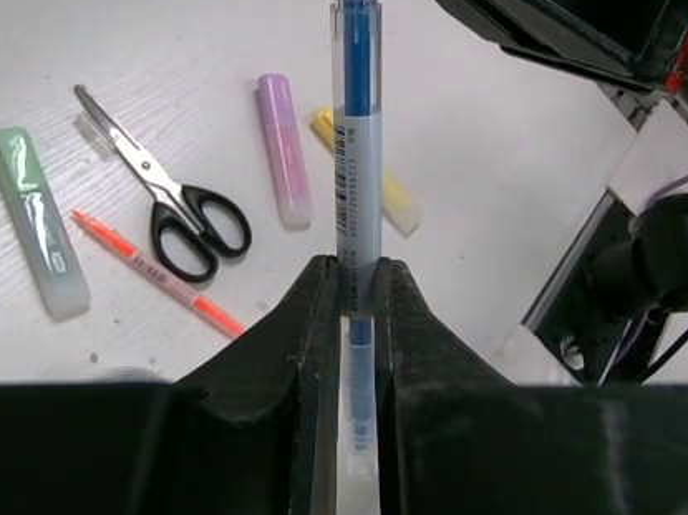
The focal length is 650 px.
the green highlighter seen at (10,153) end-to-end length: 11.9cm
depth to the thin orange-red pen seen at (110,239): 39.9cm
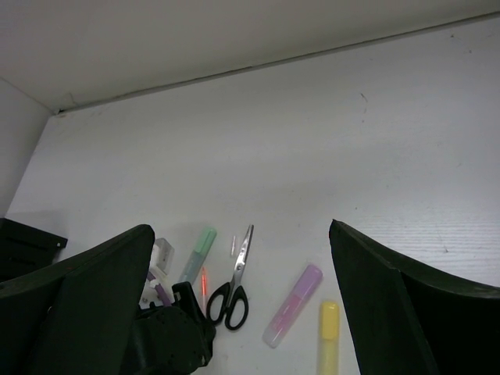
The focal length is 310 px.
the pink highlighter seen at (311,277) end-to-end length: 12.1cm
depth to the pink highlighter seen at (311,277): 41.3cm
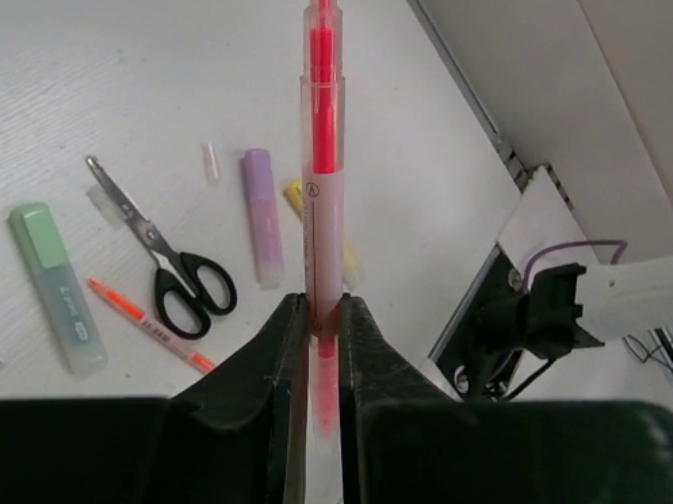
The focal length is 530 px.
depth to the thin orange pen seen at (111,297): 37.4cm
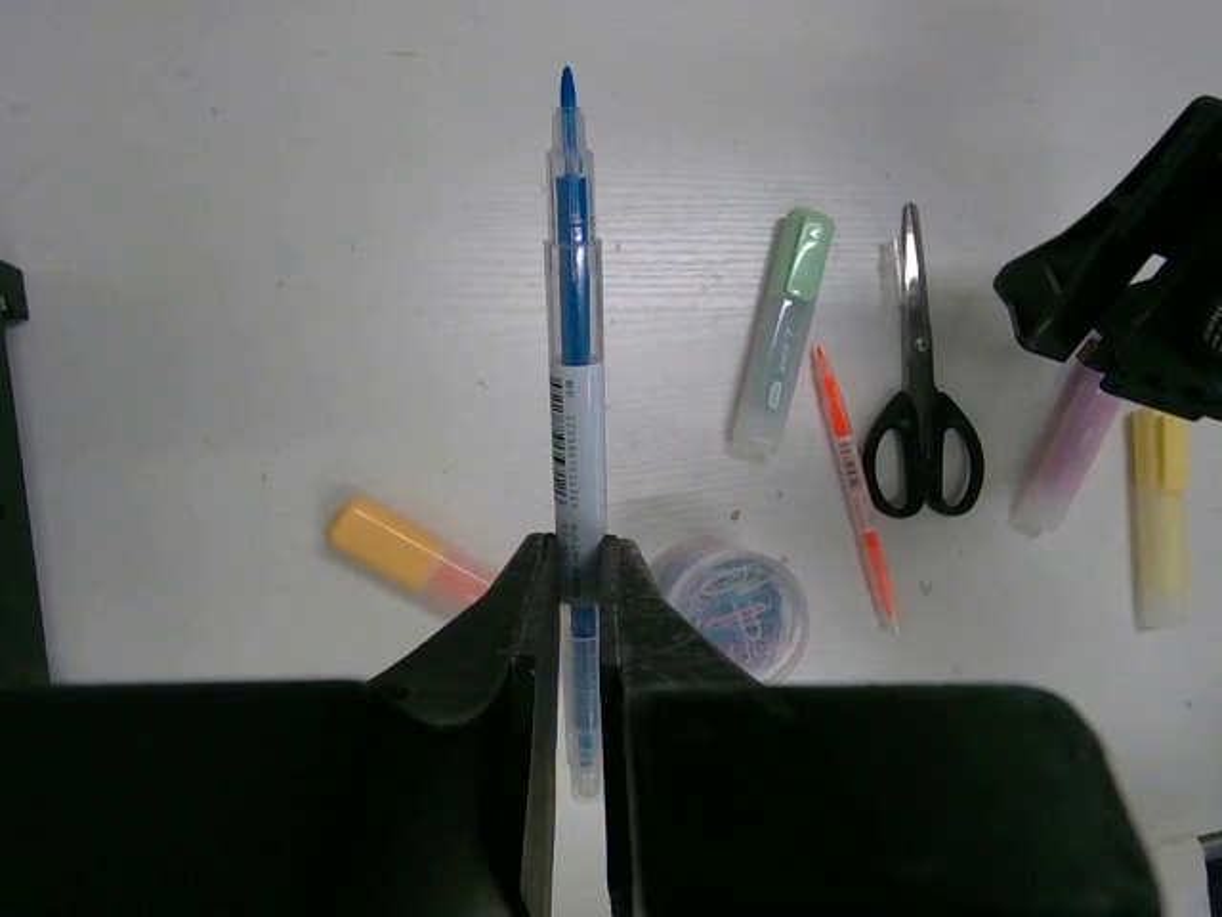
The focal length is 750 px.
depth to the scissors seen at (923,411): 36.7cm
